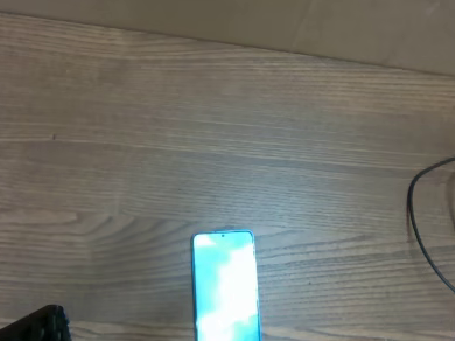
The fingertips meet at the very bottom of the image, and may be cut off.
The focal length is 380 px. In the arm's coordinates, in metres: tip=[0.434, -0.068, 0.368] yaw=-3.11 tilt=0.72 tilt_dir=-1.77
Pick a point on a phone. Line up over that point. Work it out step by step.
Phone: pixel (225, 280)
Spot straight below the gripper: (192, 292)
Error right in the image ≈ 0.039 m
Error up in the image ≈ 0.014 m
Image right, in the arm's axes = (cos(yaw), sin(yaw)) = (cos(-3.11), sin(-3.11)) = (-1.000, -0.032)
Image up, in the arm's axes = (-sin(yaw), cos(yaw)) = (0.032, -1.000)
Move = error right × image right + error up × image up = 0.039 × (-1.000, -0.032) + 0.014 × (0.032, -1.000) = (-0.039, -0.015) m
Goal = tip + move = (0.434, -0.068) + (-0.039, -0.015) = (0.395, -0.083) m
Length of the move = √((-0.039)² + (-0.015)²) = 0.042 m
Lined up before moving (within 0.02 m)? 0.042 ≥ 0.02, so no
